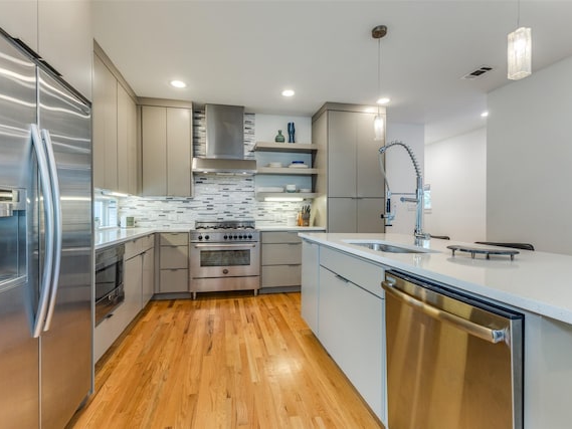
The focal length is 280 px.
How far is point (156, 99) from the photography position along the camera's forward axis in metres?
3.57

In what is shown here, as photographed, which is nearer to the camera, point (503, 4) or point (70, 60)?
point (70, 60)

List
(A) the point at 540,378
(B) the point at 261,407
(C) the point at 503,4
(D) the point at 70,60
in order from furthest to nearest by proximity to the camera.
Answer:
(C) the point at 503,4 > (B) the point at 261,407 > (D) the point at 70,60 > (A) the point at 540,378

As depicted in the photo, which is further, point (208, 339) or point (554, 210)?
point (554, 210)

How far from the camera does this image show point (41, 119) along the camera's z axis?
1091mm

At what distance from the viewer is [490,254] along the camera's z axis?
1282 millimetres

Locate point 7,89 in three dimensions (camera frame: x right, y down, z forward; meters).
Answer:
(-0.94, -0.42, 0.92)

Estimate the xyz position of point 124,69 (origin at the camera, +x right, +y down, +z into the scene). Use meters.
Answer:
(-1.65, -1.48, 2.82)

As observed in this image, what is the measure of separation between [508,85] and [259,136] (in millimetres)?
3149

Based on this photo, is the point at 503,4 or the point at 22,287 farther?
the point at 503,4

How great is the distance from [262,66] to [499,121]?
2.93 m

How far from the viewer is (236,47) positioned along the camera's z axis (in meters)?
2.50

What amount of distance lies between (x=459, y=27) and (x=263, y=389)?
10.0ft

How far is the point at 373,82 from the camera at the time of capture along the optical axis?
326 cm

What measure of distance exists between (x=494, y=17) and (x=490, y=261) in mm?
2080

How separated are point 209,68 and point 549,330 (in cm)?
314

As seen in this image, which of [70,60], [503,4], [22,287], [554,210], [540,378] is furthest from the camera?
[554,210]

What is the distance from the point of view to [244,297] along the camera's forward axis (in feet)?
11.8

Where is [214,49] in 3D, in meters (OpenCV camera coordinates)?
(-0.65, -1.49, 2.52)

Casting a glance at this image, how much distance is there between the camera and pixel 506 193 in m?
3.43

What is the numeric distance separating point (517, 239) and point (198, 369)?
12.1 feet

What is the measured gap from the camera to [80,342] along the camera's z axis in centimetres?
143

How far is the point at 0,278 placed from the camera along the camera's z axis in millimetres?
921
